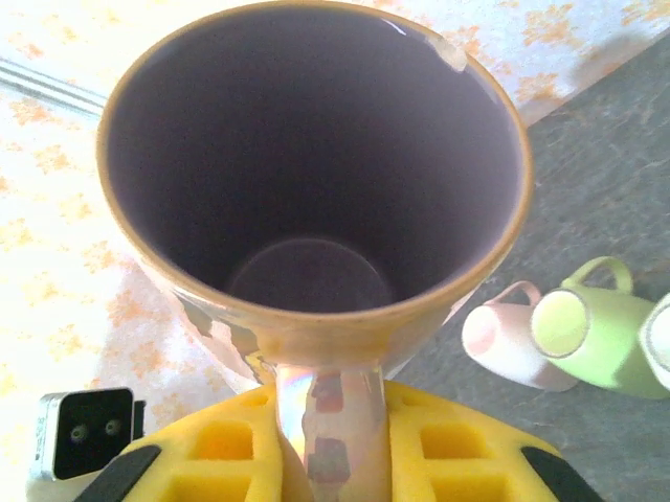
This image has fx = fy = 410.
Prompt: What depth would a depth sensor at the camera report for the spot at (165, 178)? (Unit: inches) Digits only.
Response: 4.1

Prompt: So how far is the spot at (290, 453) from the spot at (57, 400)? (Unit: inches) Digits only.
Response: 8.0

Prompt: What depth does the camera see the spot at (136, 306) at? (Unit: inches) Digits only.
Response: 26.9

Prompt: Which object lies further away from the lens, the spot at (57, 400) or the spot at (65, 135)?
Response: spot at (65, 135)

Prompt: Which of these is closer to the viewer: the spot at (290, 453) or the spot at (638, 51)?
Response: spot at (290, 453)

